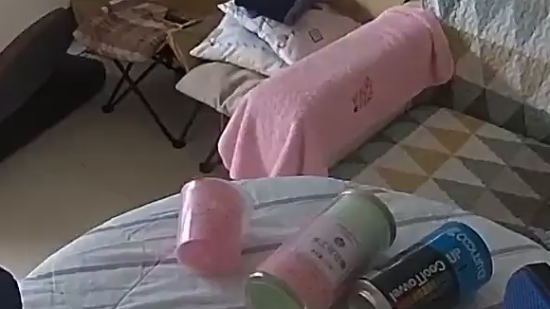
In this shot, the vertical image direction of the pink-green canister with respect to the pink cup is down.
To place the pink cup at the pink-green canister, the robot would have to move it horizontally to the right in the image.
